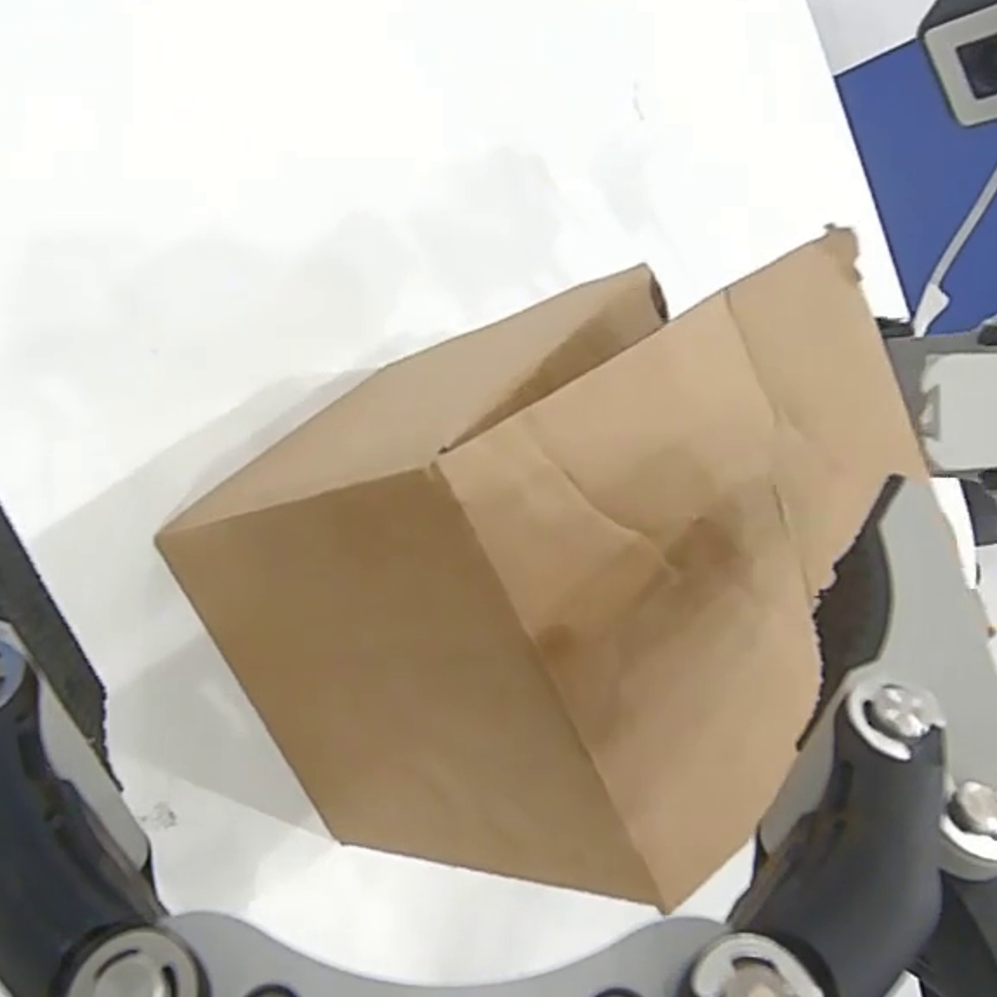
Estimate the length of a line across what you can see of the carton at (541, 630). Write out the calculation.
True size ≈ 14.0 cm
Edges: (297, 778), (902, 412)
Apparent size = sqrt((902 - 297)^2 + (778 - 412)^2) = 707 px
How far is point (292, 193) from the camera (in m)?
0.210
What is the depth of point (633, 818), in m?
0.119
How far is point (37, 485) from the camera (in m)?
0.153
